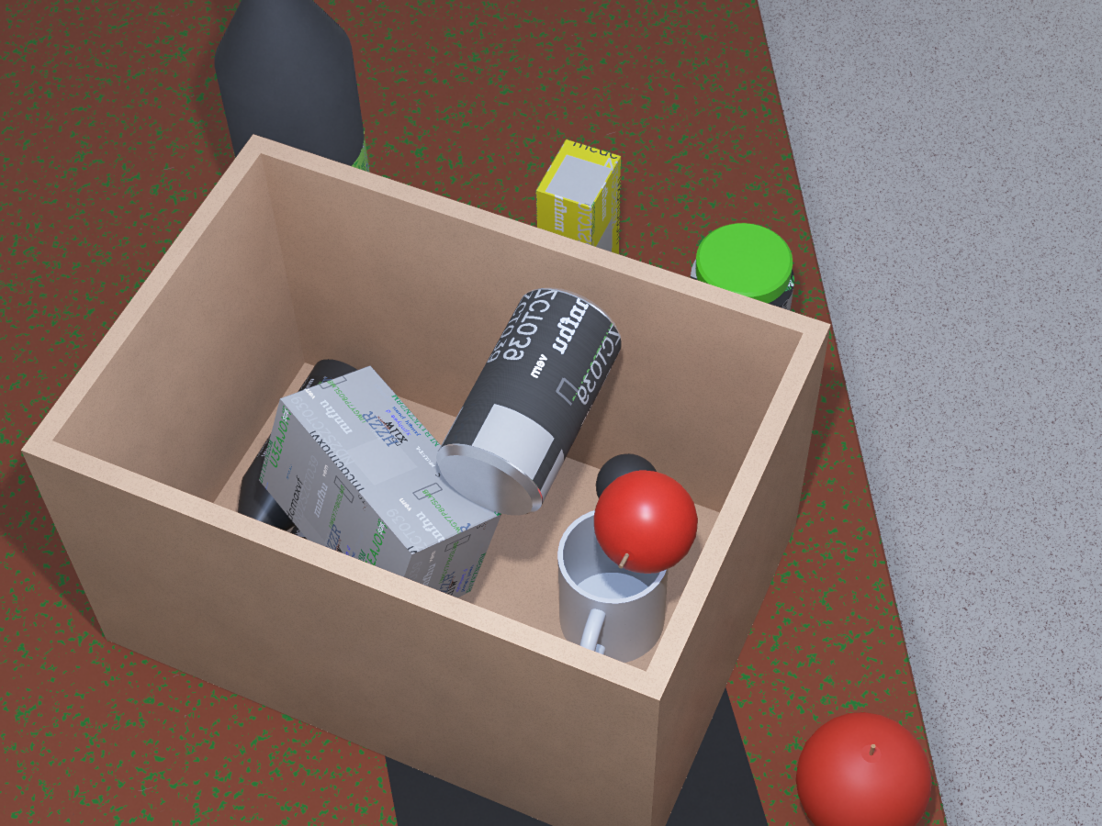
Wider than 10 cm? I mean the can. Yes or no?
no
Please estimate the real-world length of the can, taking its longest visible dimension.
13.4 cm
